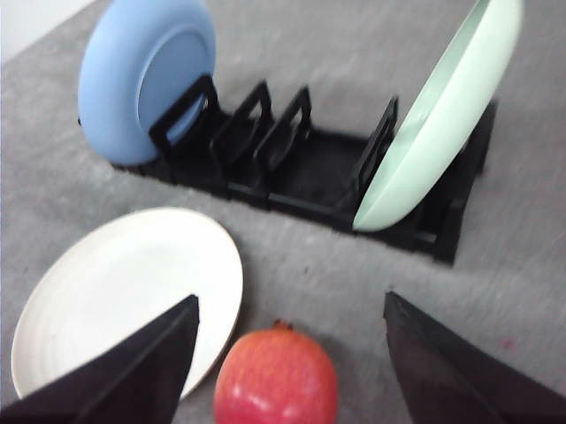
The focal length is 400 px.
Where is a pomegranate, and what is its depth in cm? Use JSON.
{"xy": [278, 379], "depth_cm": 22.6}
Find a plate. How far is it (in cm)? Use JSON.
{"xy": [152, 258], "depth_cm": 39.1}
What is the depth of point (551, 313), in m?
0.287
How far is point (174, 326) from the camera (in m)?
0.102
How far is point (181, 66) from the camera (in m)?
0.404
